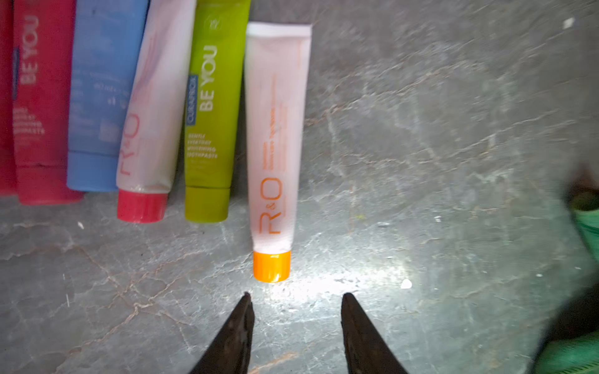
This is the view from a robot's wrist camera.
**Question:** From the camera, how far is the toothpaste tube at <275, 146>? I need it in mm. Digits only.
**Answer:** 148

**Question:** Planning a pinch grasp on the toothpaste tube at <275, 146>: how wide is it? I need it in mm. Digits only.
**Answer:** 39

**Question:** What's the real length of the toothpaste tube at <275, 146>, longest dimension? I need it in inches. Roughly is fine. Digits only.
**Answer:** 7

